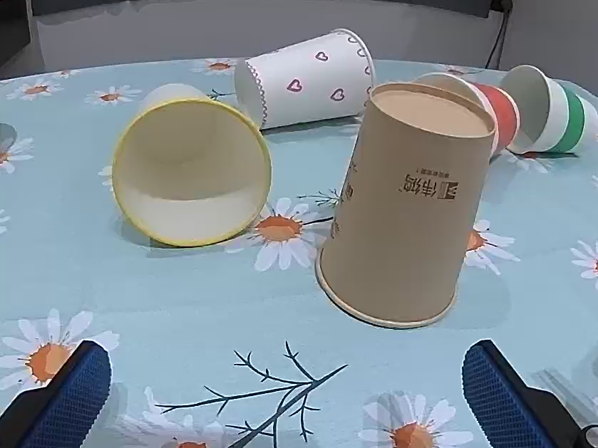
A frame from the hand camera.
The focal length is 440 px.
Someone wants to drag the kraft-brown paper cup seen at (x=390, y=261) to the yellow-rimmed cup seen at (x=192, y=171). Do they drag it right or left in the picture? Format: JSON
Answer:
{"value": "left"}
Is the kraft-brown paper cup seen at (x=390, y=261) too wide for the fingers, given they open to 0.1 m? Format: JSON
Answer:
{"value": false}
